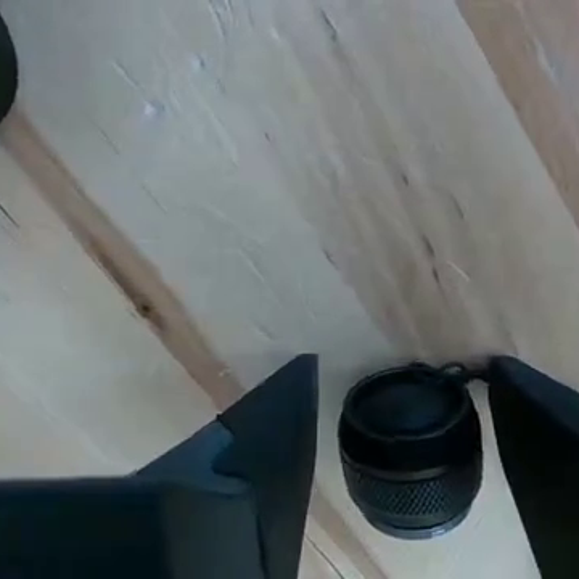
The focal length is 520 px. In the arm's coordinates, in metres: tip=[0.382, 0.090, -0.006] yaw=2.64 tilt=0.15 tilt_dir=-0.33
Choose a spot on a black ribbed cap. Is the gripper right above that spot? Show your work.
Black ribbed cap: pixel (407, 454)
Going straight down, the gripper lands at: (417, 357)
Error right in the image ≈ 0.000 m
Error up in the image ≈ -0.013 m
Image right, in the arm's axes = (cos(yaw), sin(yaw)) = (cos(2.64), sin(2.64)) = (-0.877, 0.481)
Image up, in the arm's axes = (-sin(yaw), cos(yaw)) = (-0.481, -0.877)
Move = error right × image right + error up × image up = 0.000 × (-0.877, 0.481) + (-0.013) × (-0.481, -0.877) = (0.006, 0.011) m
Target = tip + move = (0.382, 0.090) + (0.006, 0.011) = (0.388, 0.101) m
Distance to move = √(0.006² + 0.011²) = 0.013 m
Lined up (within 0.02 m)? 0.013 < 0.02, so yes
